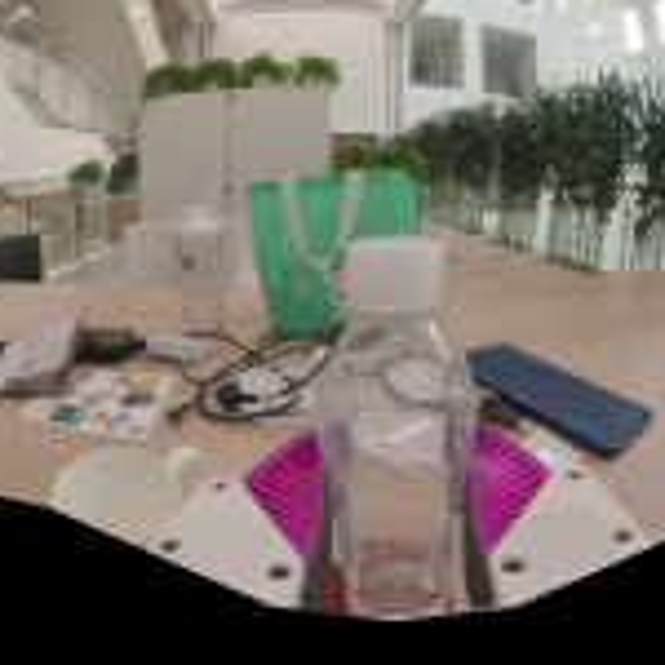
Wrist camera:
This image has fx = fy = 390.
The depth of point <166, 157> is nine feet.
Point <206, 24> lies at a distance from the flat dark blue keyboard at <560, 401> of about thirty-one feet.
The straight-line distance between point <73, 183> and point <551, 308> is twelve feet.
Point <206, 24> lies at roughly twenty feet from the camera.
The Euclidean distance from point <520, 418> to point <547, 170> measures ten feet.
